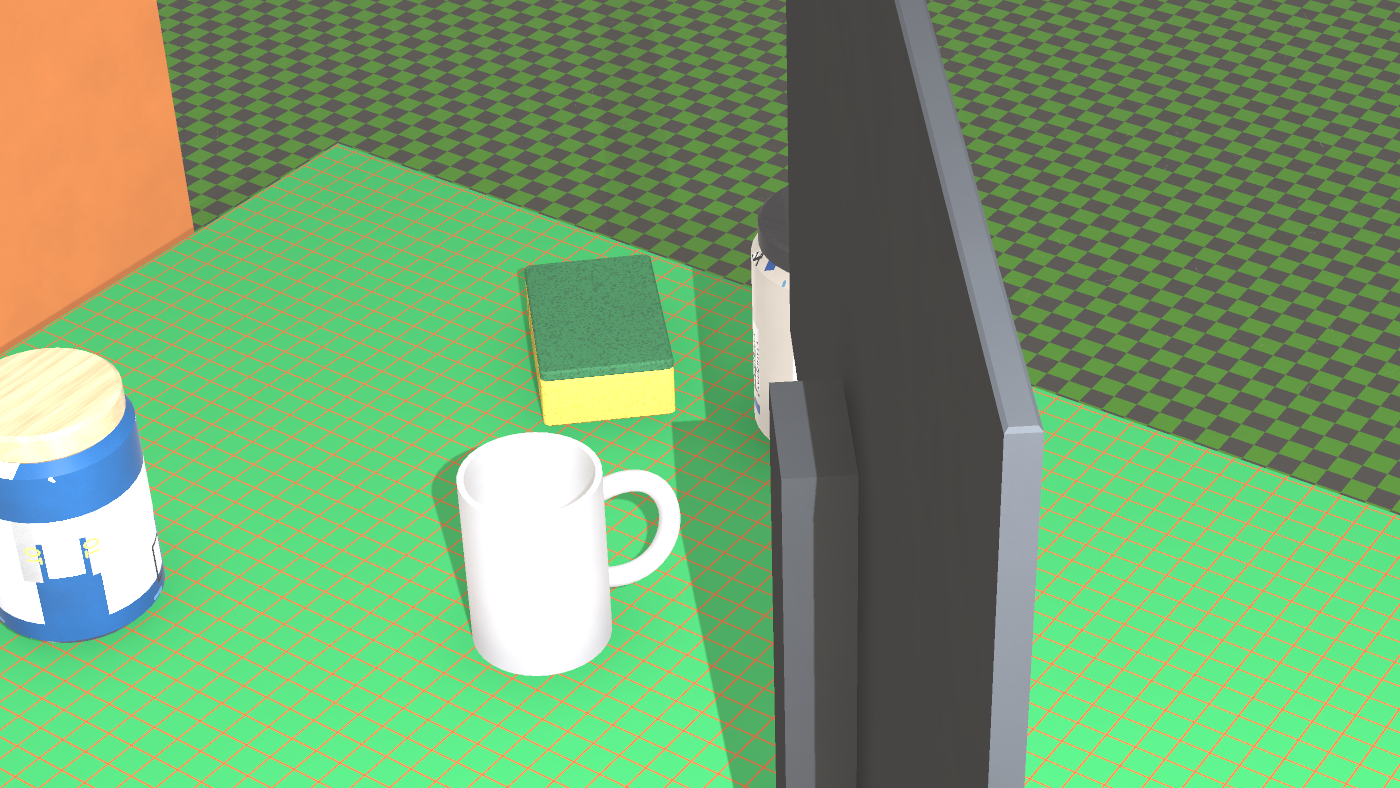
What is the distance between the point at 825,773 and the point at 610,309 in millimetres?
503

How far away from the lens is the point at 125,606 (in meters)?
1.219

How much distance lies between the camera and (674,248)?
2.913 meters

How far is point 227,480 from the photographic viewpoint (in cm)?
132.5

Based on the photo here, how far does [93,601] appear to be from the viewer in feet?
3.958

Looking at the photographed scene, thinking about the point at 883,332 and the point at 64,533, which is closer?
the point at 883,332

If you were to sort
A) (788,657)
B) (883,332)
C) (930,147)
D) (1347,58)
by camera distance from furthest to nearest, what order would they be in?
1. (1347,58)
2. (788,657)
3. (883,332)
4. (930,147)

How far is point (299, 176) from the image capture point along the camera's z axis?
157.6 cm

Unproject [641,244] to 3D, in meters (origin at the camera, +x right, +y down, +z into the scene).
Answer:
(-0.065, -0.167, 2.922)

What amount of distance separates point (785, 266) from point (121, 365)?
1.269ft

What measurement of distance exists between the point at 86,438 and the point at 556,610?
0.731 feet

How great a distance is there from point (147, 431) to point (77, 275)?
0.352 m

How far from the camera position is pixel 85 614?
1209 mm

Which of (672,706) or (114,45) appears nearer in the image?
(672,706)

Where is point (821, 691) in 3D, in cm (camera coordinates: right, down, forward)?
(4.2, 10.2, 89.7)

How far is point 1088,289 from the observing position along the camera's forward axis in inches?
110.97

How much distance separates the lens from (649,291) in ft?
4.573

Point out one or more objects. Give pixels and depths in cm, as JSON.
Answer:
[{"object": "mug", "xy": [550, 555], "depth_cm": 115.6}]
